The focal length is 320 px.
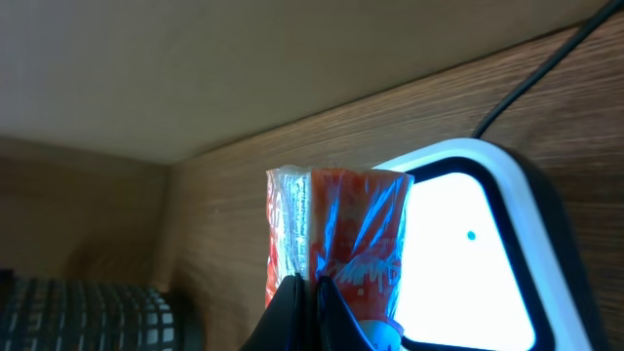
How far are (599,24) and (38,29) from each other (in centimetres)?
36.5

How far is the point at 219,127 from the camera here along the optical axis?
0.447 m

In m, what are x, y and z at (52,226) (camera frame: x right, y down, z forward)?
(-0.547, 0.110, 0.666)

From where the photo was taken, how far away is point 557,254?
10.8cm

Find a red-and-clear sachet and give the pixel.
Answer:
(335, 234)

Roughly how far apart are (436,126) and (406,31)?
0.249 ft

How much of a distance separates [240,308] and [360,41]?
1.159ft

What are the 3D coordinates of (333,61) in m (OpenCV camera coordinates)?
(0.019, -0.086, 0.240)

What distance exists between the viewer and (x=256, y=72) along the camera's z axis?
271 mm

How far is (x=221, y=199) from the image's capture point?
51.5 cm

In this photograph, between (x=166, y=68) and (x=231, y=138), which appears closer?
(x=166, y=68)

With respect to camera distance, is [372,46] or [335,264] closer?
[335,264]

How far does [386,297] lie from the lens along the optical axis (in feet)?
0.326

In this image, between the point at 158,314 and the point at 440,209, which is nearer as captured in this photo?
the point at 440,209

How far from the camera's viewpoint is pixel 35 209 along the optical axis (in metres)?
0.652

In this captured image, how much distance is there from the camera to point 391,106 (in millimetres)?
274

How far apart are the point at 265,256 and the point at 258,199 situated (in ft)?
0.258

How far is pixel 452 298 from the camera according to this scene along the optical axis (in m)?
0.135
